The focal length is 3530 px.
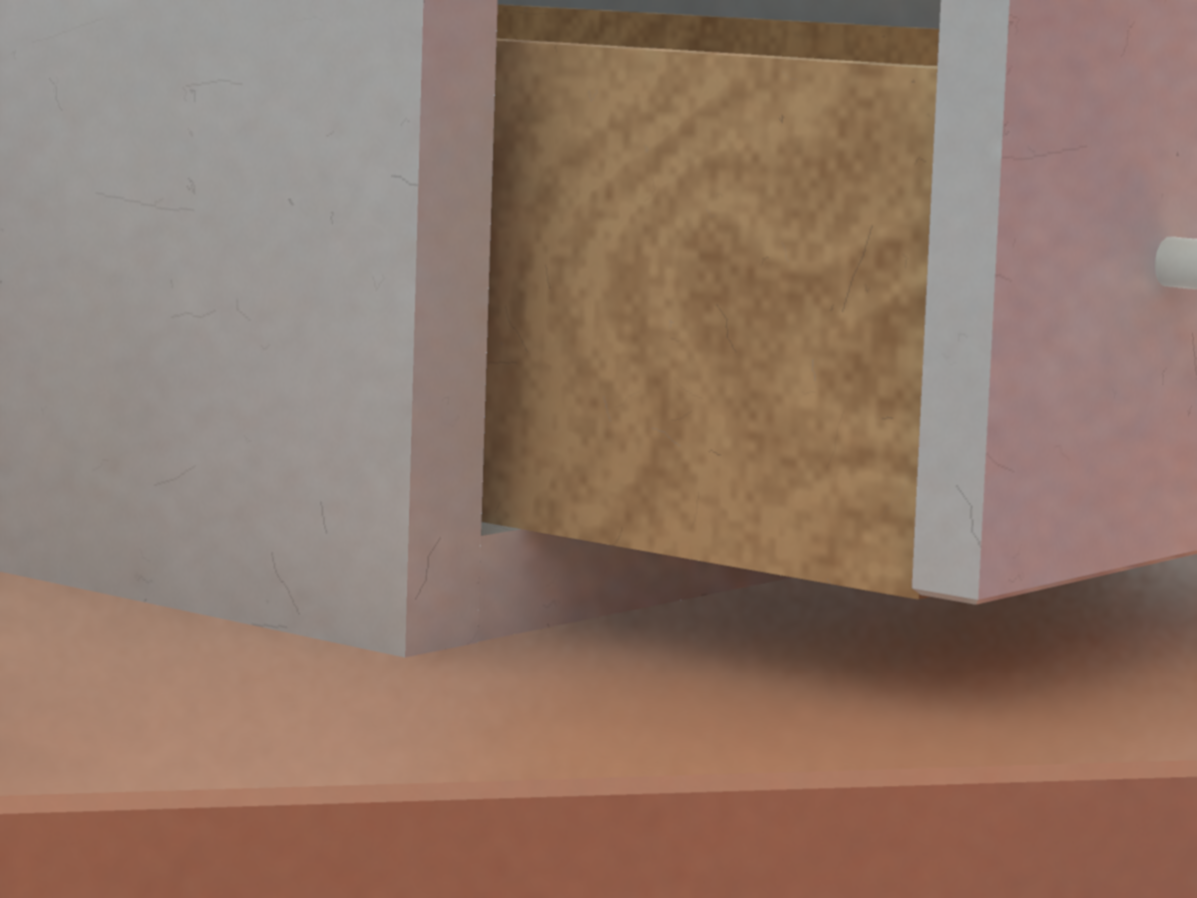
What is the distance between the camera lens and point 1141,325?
55.8cm

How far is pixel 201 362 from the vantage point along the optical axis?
1.945 feet

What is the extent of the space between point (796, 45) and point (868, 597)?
0.18 metres

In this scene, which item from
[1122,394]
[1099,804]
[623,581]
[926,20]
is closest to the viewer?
[1099,804]

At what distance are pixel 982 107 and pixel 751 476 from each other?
7.3 centimetres

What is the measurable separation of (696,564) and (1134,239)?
114mm

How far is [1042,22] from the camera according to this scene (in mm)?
525

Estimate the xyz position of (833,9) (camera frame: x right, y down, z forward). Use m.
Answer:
(0.052, -0.098, 0.789)

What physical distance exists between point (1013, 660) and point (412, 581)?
101 mm

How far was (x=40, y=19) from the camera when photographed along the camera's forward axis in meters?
0.61

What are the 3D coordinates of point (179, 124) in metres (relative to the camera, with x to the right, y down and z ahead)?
(-0.070, -0.054, 0.591)

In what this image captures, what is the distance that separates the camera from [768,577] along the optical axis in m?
0.65

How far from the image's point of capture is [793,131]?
1.793 feet

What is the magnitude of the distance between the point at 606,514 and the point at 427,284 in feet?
0.16

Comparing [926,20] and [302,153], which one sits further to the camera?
[926,20]

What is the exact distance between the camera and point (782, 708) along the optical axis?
542mm

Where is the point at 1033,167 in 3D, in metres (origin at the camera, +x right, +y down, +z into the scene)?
(0.065, -0.042, 0.528)

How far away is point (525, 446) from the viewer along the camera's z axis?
0.59m

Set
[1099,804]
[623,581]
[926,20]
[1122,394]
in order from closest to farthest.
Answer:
1. [1099,804]
2. [1122,394]
3. [623,581]
4. [926,20]

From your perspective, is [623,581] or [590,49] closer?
[590,49]

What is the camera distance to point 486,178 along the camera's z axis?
0.57m

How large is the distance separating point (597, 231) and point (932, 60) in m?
0.20
